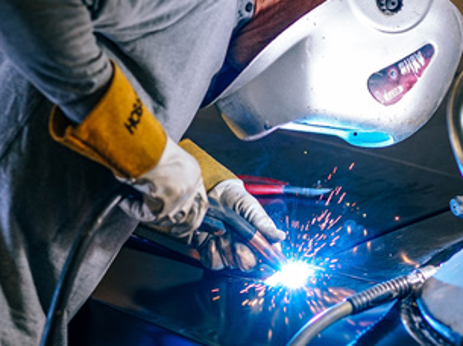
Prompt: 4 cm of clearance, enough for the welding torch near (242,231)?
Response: Yes.

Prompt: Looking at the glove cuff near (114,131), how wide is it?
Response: About 15 cm.

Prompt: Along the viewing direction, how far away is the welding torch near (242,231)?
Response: About 186 cm.

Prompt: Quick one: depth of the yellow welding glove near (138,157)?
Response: About 164 cm.

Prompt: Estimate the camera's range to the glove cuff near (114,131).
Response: About 161 cm.

